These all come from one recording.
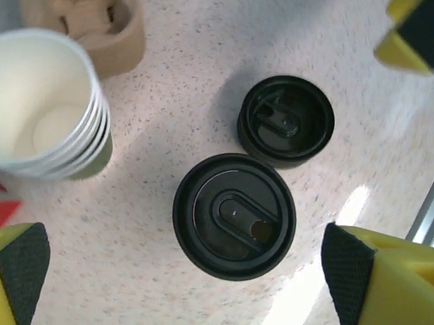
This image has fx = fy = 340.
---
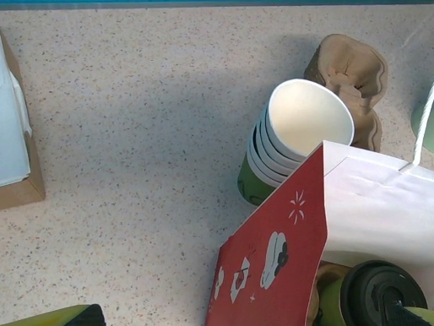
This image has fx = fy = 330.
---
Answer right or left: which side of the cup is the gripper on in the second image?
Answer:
left
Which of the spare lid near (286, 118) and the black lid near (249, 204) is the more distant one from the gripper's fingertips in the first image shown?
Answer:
spare lid
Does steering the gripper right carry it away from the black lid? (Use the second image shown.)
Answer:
No
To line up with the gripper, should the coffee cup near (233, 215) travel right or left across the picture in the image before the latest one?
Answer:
left
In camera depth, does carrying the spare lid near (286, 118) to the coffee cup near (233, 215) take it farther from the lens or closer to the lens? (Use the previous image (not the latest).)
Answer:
closer
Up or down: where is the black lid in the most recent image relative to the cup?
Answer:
down
